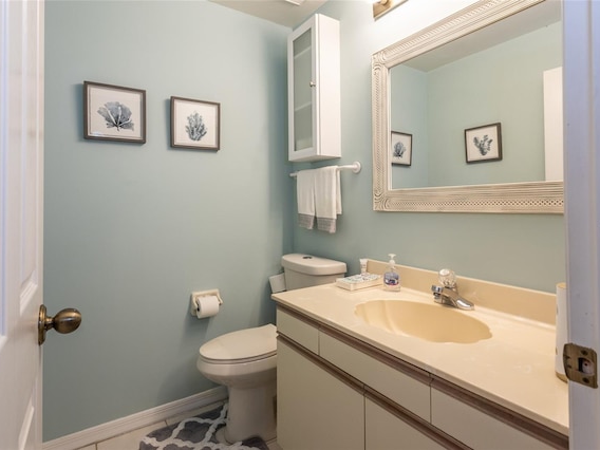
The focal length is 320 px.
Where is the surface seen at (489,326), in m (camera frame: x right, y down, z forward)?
(0.60, 0.32, 1.02)

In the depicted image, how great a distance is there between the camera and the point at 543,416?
0.58 metres

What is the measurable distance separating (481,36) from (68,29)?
1778 millimetres

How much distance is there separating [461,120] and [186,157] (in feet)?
4.53

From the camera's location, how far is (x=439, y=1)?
128 cm

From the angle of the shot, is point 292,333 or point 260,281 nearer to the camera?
point 292,333

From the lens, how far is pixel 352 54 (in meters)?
1.70

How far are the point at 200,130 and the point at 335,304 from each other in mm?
1243

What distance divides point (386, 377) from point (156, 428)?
1447mm

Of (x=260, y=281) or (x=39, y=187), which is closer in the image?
(x=39, y=187)

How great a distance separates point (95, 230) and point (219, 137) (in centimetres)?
81

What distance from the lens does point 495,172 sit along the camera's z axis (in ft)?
3.75

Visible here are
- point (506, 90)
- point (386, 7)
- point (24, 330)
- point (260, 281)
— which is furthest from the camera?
point (260, 281)

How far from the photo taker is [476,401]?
688 mm

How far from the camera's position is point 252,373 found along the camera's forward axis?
4.91ft

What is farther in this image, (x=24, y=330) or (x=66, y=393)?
(x=66, y=393)

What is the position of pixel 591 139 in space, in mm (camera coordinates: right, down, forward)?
(360, -105, 400)

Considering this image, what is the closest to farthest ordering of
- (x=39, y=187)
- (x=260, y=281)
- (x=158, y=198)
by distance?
(x=39, y=187), (x=158, y=198), (x=260, y=281)

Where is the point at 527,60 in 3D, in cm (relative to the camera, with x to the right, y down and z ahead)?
(75, -54, 107)

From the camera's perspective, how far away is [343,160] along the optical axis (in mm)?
1780

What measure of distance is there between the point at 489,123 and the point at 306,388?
1.17 m

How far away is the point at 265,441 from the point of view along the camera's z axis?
160 cm

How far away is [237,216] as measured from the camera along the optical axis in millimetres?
1986
